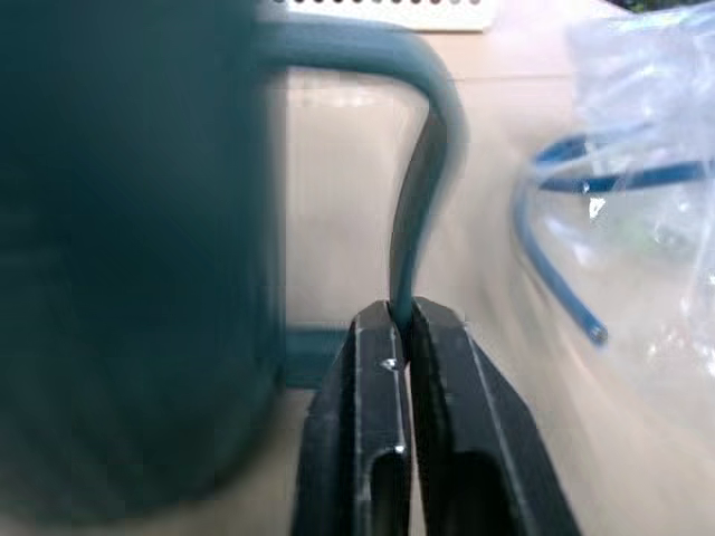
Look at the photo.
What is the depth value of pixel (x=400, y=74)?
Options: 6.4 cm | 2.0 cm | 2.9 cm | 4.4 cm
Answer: 6.4 cm
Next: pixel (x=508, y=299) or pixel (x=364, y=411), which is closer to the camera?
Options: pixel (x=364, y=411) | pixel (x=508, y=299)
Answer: pixel (x=364, y=411)
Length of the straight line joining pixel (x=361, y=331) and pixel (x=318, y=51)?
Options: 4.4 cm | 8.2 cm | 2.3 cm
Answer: 4.4 cm
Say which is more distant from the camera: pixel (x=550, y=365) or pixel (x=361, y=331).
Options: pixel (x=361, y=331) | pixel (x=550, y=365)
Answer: pixel (x=550, y=365)
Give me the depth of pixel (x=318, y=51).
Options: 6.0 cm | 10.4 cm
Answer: 6.0 cm
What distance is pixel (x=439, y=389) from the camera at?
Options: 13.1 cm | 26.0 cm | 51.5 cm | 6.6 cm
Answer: 6.6 cm
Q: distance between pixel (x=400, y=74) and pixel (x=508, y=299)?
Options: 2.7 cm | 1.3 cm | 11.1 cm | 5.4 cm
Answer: 11.1 cm
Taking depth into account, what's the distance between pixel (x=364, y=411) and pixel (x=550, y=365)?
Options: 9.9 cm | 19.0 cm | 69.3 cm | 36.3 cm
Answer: 9.9 cm
